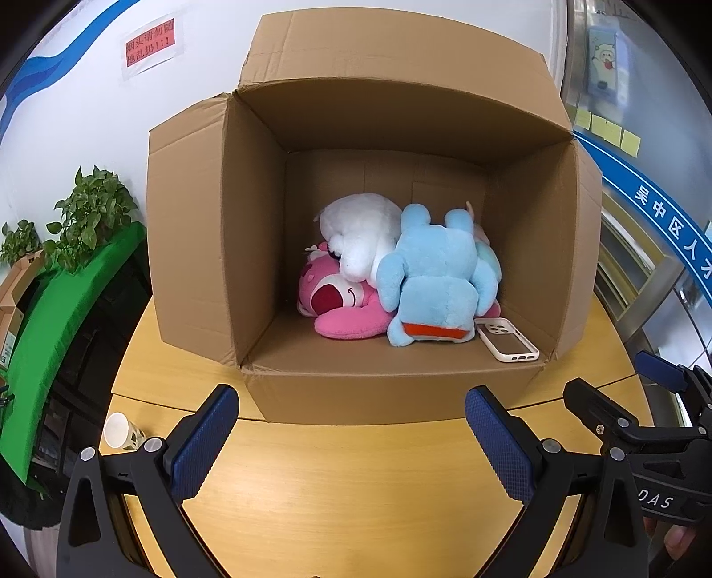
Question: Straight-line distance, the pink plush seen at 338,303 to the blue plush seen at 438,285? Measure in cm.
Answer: 15.7 cm

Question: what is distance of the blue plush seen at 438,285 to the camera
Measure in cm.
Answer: 36.2 cm

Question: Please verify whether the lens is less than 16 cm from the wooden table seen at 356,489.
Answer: no

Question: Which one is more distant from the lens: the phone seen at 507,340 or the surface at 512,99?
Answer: the phone seen at 507,340

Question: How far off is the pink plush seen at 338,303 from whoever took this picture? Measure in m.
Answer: 0.430 m

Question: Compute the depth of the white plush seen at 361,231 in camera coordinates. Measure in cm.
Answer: 41.9 cm

